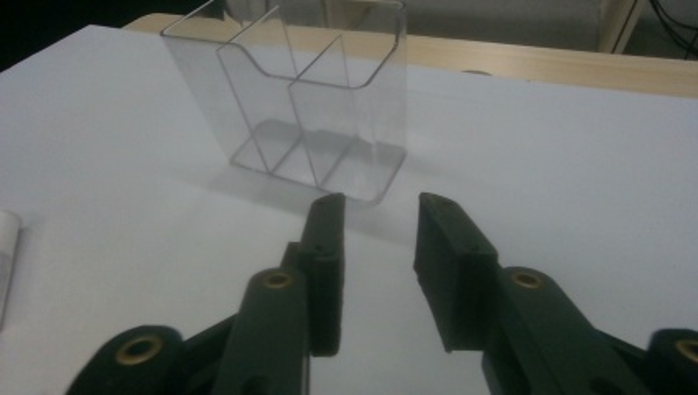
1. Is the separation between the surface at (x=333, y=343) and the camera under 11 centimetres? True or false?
true
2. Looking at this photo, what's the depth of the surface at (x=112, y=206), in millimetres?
264 millimetres
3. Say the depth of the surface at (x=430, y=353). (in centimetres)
16.9 centimetres
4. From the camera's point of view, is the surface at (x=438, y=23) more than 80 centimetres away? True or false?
true
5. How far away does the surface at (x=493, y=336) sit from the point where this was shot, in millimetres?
72 millimetres
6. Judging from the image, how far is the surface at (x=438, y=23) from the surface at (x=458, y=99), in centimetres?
177.7 centimetres
